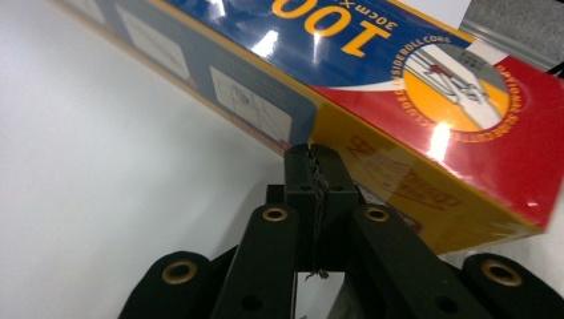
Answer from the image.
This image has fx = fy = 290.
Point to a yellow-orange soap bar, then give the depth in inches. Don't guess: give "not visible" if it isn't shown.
not visible

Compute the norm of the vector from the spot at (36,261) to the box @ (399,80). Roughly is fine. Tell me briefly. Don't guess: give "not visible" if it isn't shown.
Straight line: 7 in.

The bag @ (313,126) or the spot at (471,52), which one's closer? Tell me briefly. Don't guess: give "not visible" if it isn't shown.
not visible

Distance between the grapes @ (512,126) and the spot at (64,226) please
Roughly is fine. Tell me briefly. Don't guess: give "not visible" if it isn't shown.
not visible

